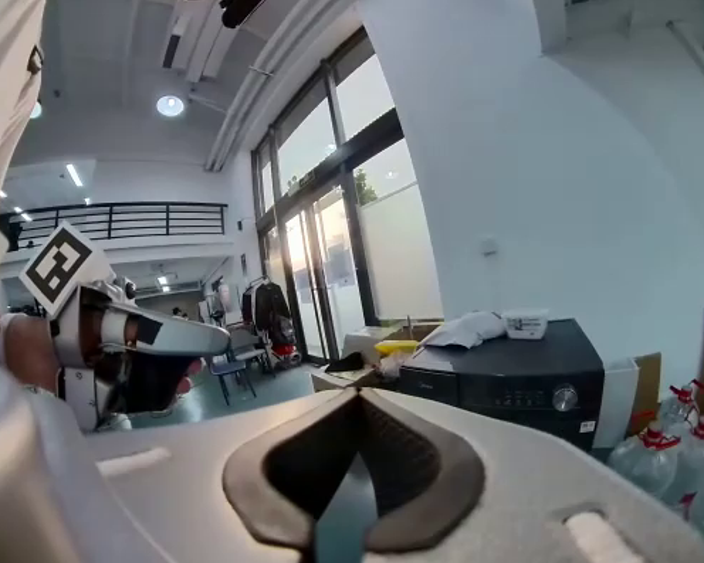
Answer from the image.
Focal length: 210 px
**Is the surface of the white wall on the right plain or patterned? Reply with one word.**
Plain

**The spot at (527, 146) — depth? Report lengths in m.**
About 0.90 m

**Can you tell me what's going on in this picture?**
A wide-angle view over a gripper shows a bright, high-ceilinged room with tall windows, a dark washing machine against a white wall, and another hand-held device on the left.

**Depth reading at the black boxy washing machine at pixel (518, 377)? Report lengths in m.**
About 0.41 m

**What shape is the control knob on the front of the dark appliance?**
The knob is round.

